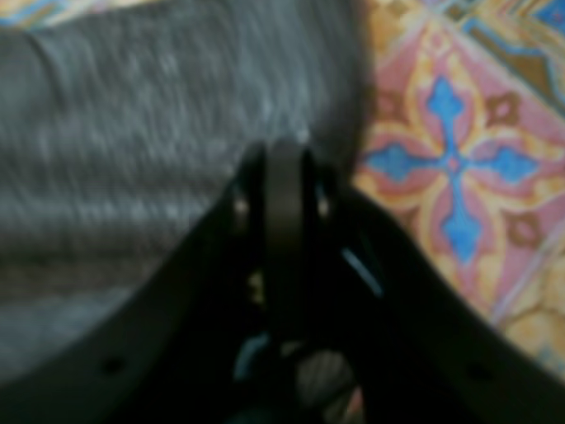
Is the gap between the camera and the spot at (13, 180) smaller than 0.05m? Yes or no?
No
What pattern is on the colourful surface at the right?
It has a floral, tile-like pattern with blue petals on pink, edged in yellow and orange.
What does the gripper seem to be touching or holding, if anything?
Possibly grey fabric, but it's unclear
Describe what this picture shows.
A blurry close-up shows dark, gripper-like shapes in front of what looks like grey fabric, lying on a colourful patterned surface.
